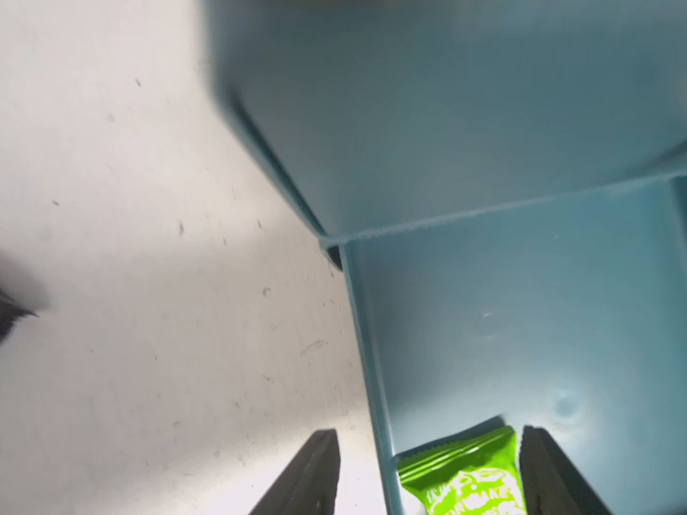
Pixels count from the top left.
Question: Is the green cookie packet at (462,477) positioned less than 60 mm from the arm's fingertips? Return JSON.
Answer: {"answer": false}

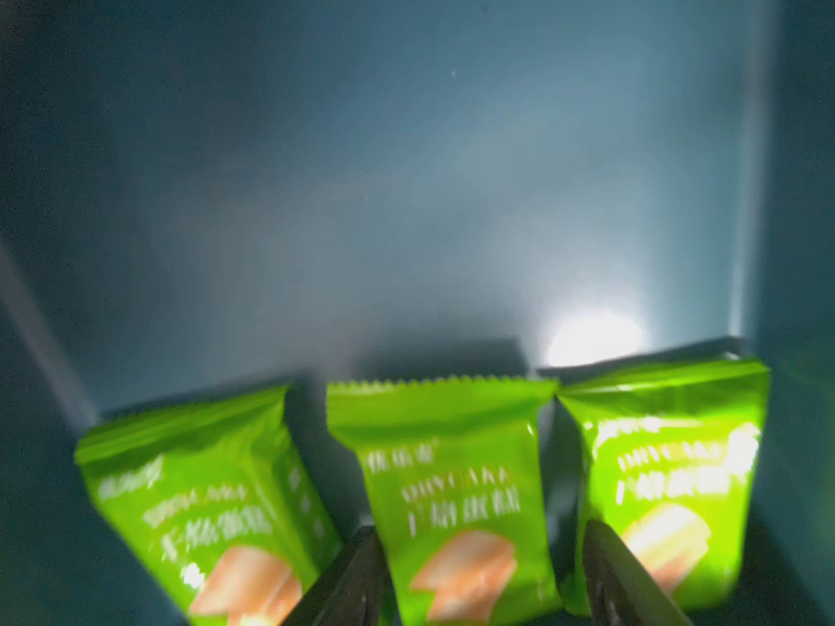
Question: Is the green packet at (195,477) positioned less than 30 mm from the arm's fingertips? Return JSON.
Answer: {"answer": false}

